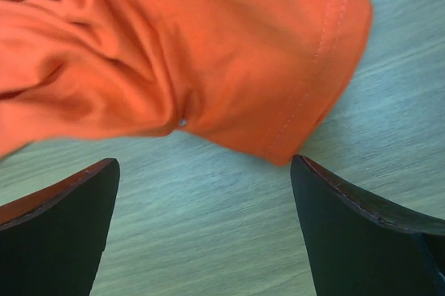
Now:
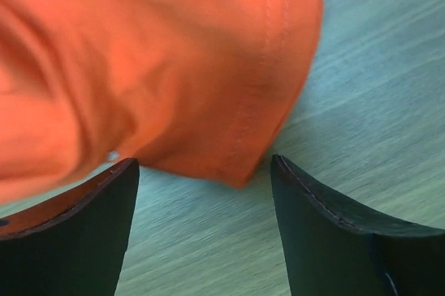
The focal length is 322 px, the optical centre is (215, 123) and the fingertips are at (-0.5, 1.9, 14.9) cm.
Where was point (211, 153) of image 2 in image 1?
[260, 133]
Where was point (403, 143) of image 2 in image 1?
[430, 149]
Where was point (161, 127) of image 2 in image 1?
[221, 106]
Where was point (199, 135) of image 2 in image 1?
[252, 117]
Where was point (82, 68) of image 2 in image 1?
[171, 48]
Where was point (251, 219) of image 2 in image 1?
[285, 198]
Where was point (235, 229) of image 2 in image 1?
[269, 205]
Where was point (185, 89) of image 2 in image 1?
[246, 77]
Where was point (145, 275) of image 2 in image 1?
[185, 235]
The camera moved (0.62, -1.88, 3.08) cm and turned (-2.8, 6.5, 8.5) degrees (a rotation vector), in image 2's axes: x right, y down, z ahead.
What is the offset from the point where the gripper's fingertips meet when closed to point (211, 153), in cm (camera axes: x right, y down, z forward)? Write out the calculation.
Match in image 1: (260, 133)
Lens distortion: small
Corrected for the turn = (260, 133) rotated by (2.8, -6.5, -8.5) degrees = (223, 113)
Shift in y = 113 - 153 = -40 px
Pixels from centre = 113 - 123 = -10 px
Depth = (focal length * move down - pixels from centre * move ahead) / shift = (322 * (-1.88) - (-10) * 3.08) / (-40) = (-605.36 - (-30.8)) / (-40) = -574.56 / (-40) = 14.4 cm
Right of the camera = (x - centre x) * depth / focal length = (211 - 215) * 14.4 / 322 = -0.2 cm
Down from the camera = (y - centre y) * depth / focal length = (153 - 123) * 14.4 / 322 = 1.3 cm
Offset = (right, down, depth) - fingertips = (-0.2, 1.3, 14.4) - (-0.5, 1.9, 14.9) = (0.3, -0.6, -0.5) cm
Between the fingers? yes
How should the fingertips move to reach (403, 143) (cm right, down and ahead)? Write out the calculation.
Match in image 1: (430, 149)
Lens distortion: small
Corrected for the turn = (430, 149) rotated by (2.8, -6.5, -8.5) degrees = (381, 105)
Shift in y = 105 - 143 = -38 px
Pixels from centre = 105 - 123 = -18 px
Depth = (focal length * move down - pixels from centre * move ahead) / shift = (322 * (-1.88) - (-18) * 3.08) / (-38) = (-605.36 - (-55.44)) / (-38) = -549.92 / (-38) = 14.5 cm
Right of the camera = (x - centre x) * depth / focal length = (403 - 215) * 14.5 / 322 = 8.5 cm
Down from the camera = (y - centre y) * depth / focal length = (143 - 123) * 14.5 / 322 = 0.9 cm
Offset = (right, down, depth) - fingertips = (8.5, 0.9, 14.5) - (-0.5, 1.9, 14.9) = (9.0, -1.0, -0.4) cm
Between the fingers? no
